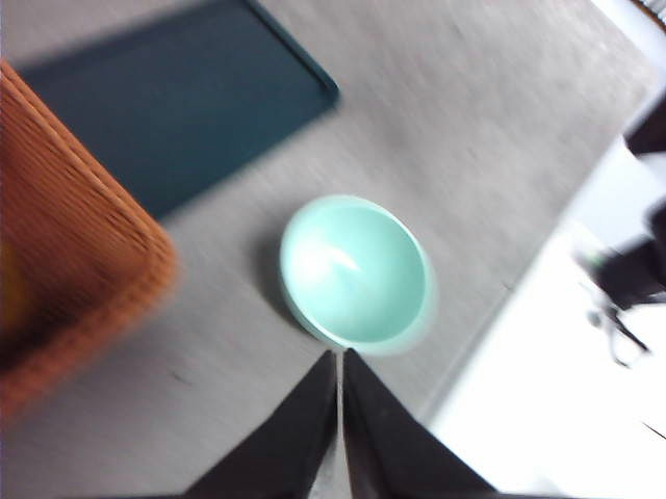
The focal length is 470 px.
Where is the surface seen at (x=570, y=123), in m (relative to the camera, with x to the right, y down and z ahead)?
(0.310, -0.171, 0.641)

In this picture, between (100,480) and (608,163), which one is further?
(608,163)

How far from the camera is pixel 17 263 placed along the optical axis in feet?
1.018

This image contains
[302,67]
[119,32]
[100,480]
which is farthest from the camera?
[302,67]

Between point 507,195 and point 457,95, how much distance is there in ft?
0.465

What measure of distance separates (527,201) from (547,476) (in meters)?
0.288

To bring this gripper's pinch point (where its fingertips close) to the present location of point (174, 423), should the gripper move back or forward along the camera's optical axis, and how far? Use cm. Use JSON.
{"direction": "forward", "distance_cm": 19.1}

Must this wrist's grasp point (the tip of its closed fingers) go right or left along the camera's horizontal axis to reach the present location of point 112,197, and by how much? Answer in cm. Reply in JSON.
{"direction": "left", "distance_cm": 14.4}

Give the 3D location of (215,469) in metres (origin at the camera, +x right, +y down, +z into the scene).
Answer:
(-0.019, 0.034, 0.073)

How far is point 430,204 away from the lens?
0.484 metres

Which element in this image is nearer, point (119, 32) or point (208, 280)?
point (208, 280)

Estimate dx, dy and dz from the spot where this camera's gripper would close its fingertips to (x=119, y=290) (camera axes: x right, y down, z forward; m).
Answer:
(-0.147, -0.003, 0.189)

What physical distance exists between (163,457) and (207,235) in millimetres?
163

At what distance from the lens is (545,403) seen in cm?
43.1

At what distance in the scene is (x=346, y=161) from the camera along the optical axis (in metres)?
0.467

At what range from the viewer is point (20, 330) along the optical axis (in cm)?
29.3

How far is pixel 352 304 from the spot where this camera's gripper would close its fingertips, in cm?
27.8

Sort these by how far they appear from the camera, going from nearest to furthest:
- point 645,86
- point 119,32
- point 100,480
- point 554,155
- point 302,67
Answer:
point 100,480 → point 119,32 → point 302,67 → point 554,155 → point 645,86

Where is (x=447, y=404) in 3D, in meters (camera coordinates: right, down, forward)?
(0.089, 0.130, 0.396)

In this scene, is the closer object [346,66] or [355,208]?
[355,208]

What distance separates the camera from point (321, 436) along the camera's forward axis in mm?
89

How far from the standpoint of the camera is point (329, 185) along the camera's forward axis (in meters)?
0.447

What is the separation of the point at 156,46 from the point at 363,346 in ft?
1.073

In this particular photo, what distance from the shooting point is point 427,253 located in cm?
45.7

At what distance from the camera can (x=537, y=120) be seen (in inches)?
24.25

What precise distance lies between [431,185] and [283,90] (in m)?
0.179

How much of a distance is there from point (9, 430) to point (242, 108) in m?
0.307
